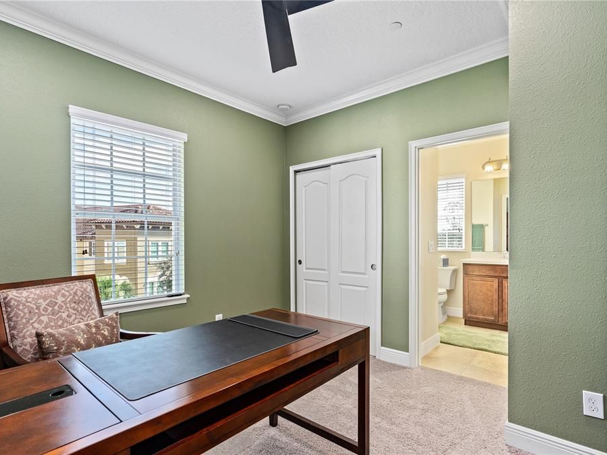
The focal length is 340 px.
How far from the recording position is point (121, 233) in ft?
9.54

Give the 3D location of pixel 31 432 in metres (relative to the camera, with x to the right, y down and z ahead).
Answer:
(-0.67, 0.50, 0.85)

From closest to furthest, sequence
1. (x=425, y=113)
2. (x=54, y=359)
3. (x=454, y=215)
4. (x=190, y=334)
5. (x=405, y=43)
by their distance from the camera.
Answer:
(x=54, y=359) < (x=190, y=334) < (x=405, y=43) < (x=425, y=113) < (x=454, y=215)

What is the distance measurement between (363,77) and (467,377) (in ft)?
9.56

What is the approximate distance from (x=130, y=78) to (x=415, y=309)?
3274mm

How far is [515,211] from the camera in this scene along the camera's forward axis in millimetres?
1988

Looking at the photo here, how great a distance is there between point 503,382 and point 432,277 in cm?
118

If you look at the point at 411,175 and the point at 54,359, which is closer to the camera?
the point at 54,359

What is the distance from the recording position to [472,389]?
8.93 feet

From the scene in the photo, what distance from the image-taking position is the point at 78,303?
2199 millimetres

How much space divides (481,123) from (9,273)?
12.1 ft

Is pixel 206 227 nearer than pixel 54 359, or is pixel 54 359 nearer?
pixel 54 359

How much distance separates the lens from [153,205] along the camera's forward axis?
10.2ft

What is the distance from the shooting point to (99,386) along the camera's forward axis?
1.10 m

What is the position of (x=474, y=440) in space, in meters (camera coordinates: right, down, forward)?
(1.03, 1.29, 2.03)

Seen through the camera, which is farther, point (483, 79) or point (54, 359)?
point (483, 79)

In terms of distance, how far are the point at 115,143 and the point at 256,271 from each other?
1.93 metres

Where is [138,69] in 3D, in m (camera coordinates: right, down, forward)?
(-1.42, -1.36, 2.97)

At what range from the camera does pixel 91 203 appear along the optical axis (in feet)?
8.92

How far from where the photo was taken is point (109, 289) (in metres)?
2.82

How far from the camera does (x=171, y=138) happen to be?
320 centimetres

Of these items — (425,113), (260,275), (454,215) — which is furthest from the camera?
(454,215)

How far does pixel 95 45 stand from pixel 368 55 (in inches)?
85.4
